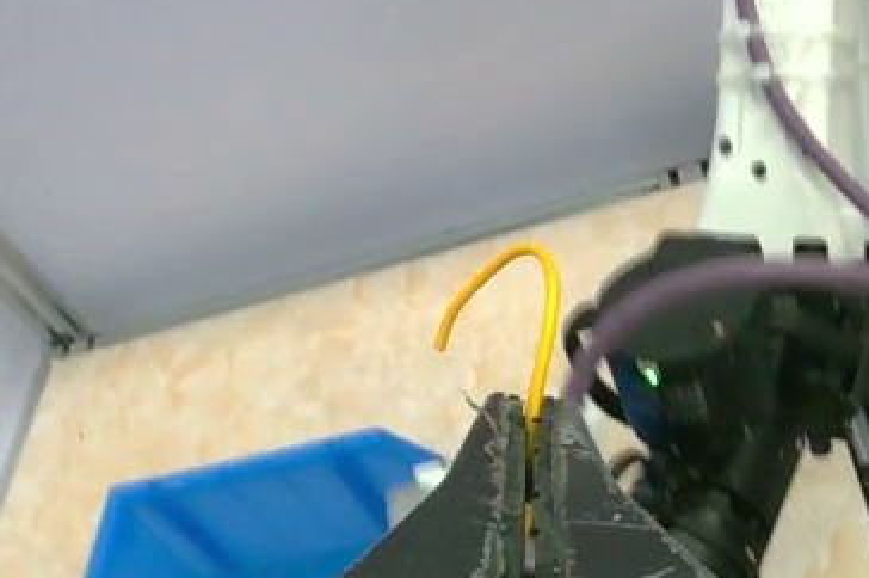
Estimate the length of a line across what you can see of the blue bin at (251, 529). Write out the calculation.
Physical span ≈ 19.7 cm
Edge pixels: (88, 569), (388, 501)
Apparent span = √((388 − 88)² + (569 − 501)²) = 308 px
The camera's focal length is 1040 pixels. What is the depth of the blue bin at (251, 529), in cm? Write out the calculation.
Depth = focal length × physical span / apparent span = 1040 × 19.7 / 308 = 66.5 cm
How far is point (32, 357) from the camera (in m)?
1.03
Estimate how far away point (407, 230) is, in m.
1.01
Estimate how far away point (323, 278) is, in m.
0.97
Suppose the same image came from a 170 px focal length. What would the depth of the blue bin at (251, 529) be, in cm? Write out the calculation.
Depth = focal length × physical span / apparent span = 170 × 19.7 / 308 = 10.9 cm
